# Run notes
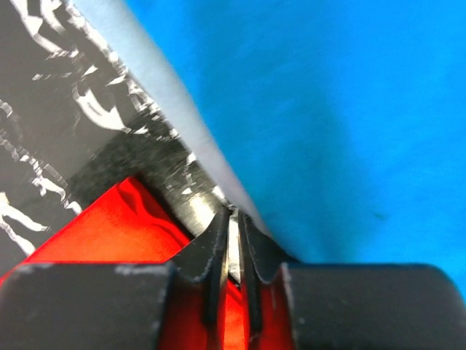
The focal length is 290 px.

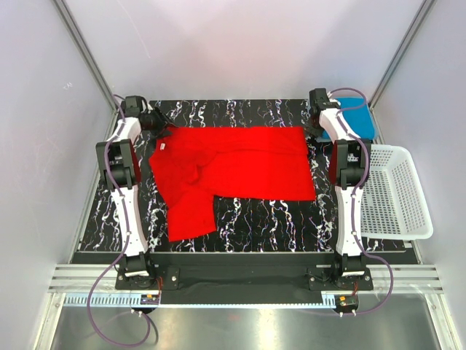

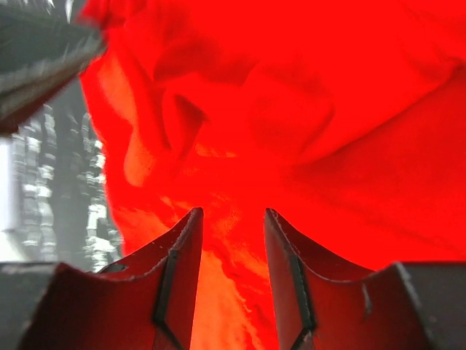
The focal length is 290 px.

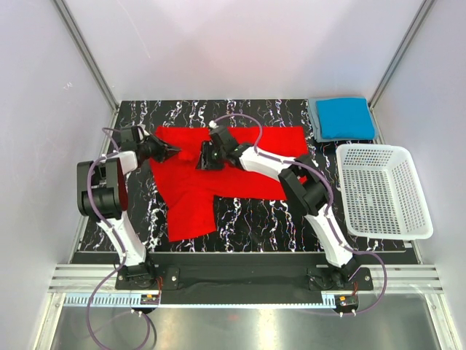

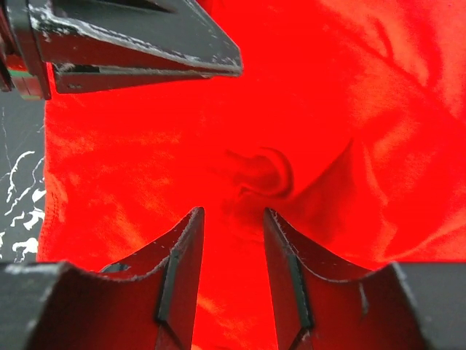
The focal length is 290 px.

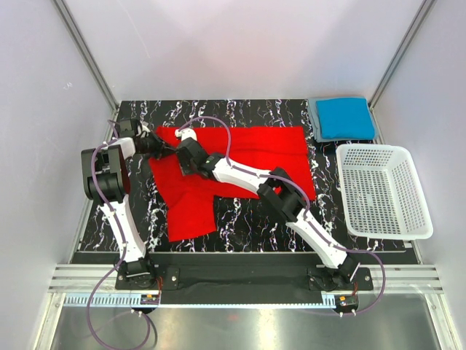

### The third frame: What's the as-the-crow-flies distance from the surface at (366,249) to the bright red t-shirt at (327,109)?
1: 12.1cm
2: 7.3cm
2: 7.3cm

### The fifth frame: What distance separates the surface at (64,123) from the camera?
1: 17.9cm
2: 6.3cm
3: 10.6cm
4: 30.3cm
1: 17.9cm

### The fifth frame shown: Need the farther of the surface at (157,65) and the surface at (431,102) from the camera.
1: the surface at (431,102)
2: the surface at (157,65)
1: the surface at (431,102)

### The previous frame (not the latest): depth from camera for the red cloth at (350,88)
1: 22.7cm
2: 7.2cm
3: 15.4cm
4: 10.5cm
3: 15.4cm

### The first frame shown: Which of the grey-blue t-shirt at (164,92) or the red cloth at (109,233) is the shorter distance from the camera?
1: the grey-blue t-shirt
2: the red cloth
1: the grey-blue t-shirt

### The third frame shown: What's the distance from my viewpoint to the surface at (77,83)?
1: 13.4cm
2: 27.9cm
2: 27.9cm

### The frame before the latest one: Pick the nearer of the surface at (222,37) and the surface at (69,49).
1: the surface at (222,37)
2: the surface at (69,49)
2: the surface at (69,49)

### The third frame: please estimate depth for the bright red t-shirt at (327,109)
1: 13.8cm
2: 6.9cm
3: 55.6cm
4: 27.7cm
1: 13.8cm

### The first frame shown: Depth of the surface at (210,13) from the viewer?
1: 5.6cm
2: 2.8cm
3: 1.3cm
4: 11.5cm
4: 11.5cm

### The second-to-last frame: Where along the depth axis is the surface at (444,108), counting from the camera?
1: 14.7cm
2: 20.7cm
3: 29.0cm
1: 14.7cm

